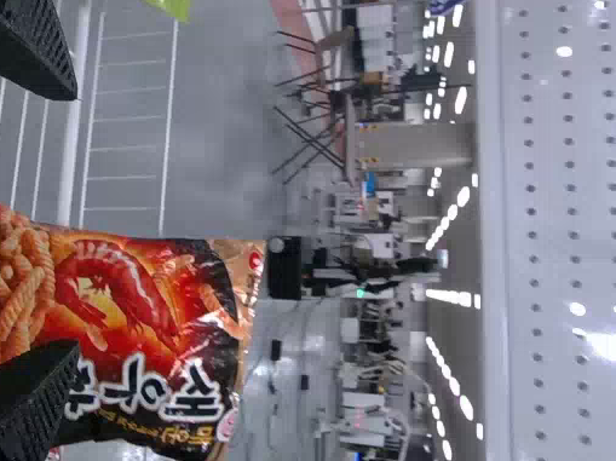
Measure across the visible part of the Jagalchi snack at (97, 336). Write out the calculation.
Physical span ≈ 13.6 cm
Edges: (80, 440), (115, 235)
Span in the image = √((115 - 80)² + (440 - 235)²) = 208 px
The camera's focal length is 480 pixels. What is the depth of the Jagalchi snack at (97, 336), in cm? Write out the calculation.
Depth = focal length · physical span / span in the image = 480 · 13.6 / 208 = 31.4 cm
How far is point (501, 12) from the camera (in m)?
0.344
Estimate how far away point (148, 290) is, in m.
0.319
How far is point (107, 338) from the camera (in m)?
0.309
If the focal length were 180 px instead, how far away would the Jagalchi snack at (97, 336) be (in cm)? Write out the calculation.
Depth = focal length · physical span / span in the image = 180 · 13.6 / 208 = 11.8 cm
